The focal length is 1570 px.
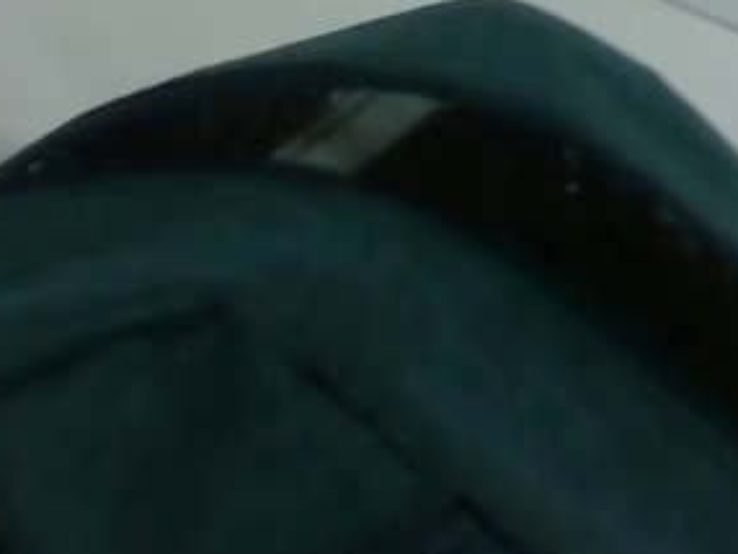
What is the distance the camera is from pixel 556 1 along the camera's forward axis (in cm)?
58.5

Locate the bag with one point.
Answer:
[375,542]

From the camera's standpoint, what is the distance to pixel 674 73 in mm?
634

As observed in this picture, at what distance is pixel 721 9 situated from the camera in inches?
25.89

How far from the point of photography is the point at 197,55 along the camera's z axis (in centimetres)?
43.8

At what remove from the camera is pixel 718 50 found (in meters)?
0.666

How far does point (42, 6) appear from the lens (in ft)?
1.313
